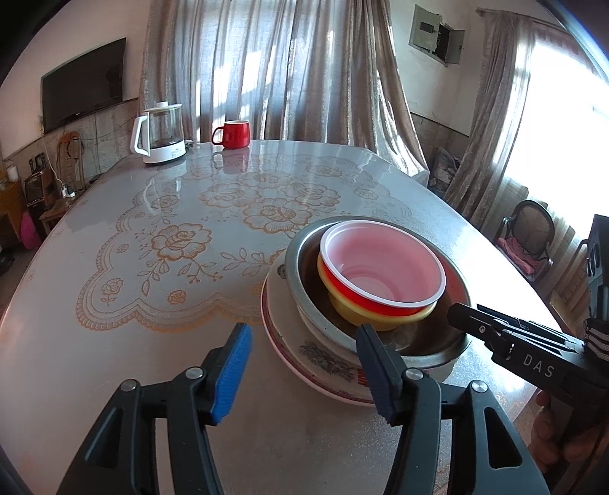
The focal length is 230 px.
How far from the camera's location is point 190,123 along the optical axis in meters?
1.402

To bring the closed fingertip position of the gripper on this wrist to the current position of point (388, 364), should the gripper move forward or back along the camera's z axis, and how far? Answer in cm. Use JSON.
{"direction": "back", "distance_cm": 5.2}

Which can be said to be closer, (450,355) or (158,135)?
(450,355)

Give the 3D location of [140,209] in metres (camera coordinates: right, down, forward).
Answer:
(-0.297, -0.102, 0.344)

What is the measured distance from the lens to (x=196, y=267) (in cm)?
25.9

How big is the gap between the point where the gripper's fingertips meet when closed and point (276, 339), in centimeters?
4.5

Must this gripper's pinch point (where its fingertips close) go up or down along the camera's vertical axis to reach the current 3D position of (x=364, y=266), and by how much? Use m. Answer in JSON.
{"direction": "up", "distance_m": 0.034}

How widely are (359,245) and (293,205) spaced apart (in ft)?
0.678

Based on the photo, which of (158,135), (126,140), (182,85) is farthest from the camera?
(126,140)

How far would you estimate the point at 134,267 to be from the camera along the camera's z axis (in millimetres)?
243

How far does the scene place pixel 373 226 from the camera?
0.736 ft

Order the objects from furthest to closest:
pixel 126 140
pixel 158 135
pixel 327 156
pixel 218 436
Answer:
pixel 126 140 → pixel 327 156 → pixel 158 135 → pixel 218 436

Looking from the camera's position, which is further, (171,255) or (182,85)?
(182,85)

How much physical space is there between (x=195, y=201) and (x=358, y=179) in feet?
1.273

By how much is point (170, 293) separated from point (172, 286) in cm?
1.0

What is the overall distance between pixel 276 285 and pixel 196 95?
5.990 feet

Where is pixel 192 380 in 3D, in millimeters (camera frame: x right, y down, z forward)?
(-38, 40, 68)

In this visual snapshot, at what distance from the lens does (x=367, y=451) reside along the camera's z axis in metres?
0.132

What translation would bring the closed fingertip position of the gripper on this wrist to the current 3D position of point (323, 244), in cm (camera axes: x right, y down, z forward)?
(1.7, -5.2, 5.5)

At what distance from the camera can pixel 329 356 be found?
0.161 m

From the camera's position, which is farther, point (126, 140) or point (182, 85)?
point (126, 140)

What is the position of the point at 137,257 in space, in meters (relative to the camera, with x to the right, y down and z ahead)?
(-0.221, -0.011, 0.256)

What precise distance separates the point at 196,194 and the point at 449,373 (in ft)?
1.520

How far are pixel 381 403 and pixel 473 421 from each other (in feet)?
0.116

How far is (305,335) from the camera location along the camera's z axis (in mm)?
170

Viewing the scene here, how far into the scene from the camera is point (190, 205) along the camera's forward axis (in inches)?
14.44

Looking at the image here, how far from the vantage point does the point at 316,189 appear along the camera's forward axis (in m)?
0.465
